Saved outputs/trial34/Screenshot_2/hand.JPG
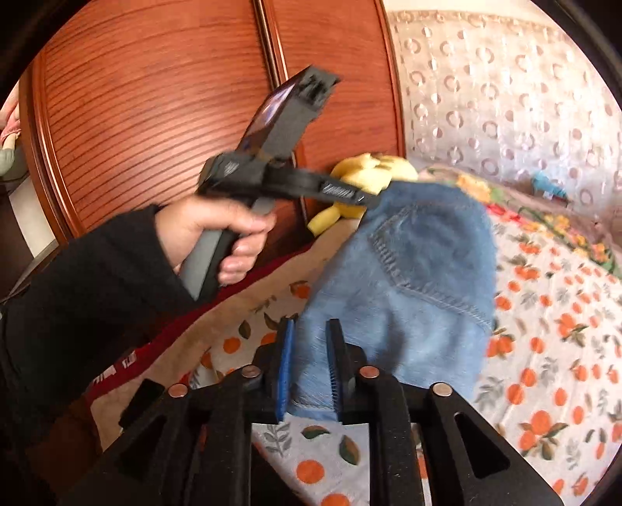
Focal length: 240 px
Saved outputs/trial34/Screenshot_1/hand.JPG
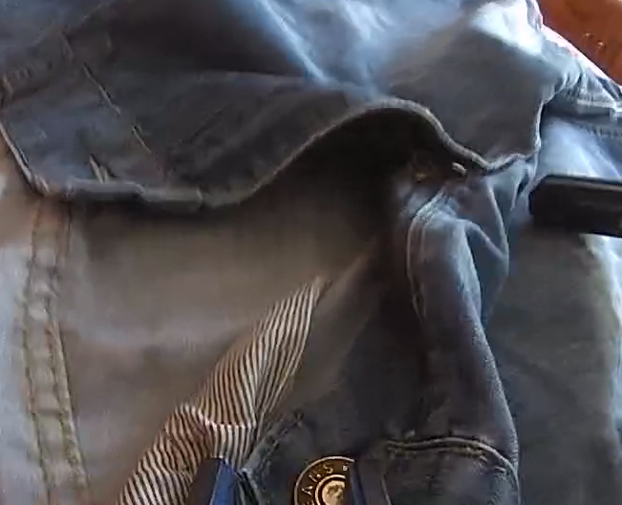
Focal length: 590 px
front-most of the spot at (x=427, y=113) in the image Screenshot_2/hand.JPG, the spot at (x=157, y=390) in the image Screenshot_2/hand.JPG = spot at (x=157, y=390) in the image Screenshot_2/hand.JPG
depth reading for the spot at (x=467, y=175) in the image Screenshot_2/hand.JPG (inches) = 40.3
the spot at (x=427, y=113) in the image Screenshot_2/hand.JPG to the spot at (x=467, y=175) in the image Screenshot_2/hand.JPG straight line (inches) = 36.5
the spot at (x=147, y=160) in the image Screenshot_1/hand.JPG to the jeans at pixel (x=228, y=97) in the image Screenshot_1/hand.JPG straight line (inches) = 1.4
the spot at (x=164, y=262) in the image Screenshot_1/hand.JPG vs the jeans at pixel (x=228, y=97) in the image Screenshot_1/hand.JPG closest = spot at (x=164, y=262) in the image Screenshot_1/hand.JPG
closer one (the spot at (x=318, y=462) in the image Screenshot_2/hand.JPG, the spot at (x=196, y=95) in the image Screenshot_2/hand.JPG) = spot at (x=318, y=462) in the image Screenshot_2/hand.JPG
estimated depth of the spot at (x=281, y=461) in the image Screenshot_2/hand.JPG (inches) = 5.7
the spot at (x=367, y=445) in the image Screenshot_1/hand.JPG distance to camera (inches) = 5.0
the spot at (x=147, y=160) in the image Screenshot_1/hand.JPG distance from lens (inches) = 7.2
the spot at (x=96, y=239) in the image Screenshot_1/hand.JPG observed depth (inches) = 6.4
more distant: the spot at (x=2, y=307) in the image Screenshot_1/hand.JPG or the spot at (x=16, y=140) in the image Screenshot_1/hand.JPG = spot at (x=16, y=140) in the image Screenshot_1/hand.JPG
